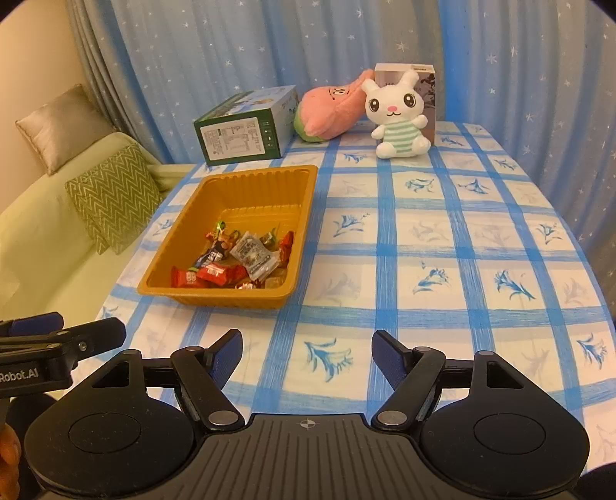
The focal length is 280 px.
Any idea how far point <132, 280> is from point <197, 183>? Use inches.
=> Estimated: 11.6 inches.
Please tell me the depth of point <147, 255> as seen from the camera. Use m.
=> 0.474 meters or so.
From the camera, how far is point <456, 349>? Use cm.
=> 27.8 centimeters or so.
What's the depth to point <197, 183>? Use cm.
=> Looks like 62.6 centimeters.
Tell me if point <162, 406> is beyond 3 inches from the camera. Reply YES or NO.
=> NO.
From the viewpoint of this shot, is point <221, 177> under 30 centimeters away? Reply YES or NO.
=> NO.
